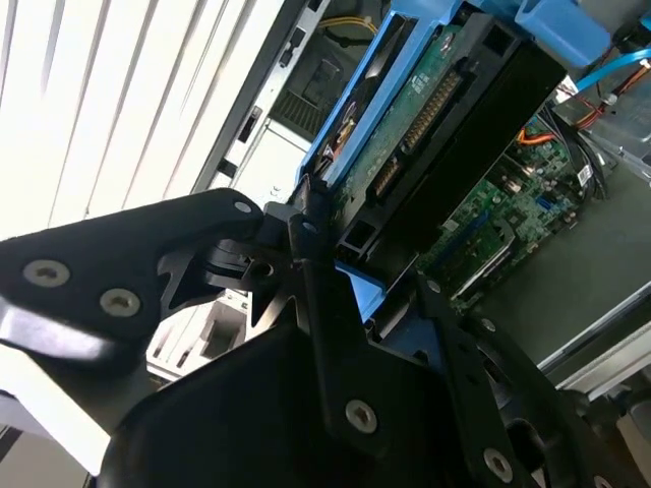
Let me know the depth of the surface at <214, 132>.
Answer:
0.269 m.
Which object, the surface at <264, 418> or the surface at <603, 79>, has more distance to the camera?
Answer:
The surface at <603, 79>.
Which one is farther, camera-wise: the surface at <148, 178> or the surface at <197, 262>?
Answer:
The surface at <148, 178>.
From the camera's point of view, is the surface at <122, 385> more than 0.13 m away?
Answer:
No.
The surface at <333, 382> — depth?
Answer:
0.068 m.
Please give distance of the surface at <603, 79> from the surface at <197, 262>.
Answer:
0.372 m.
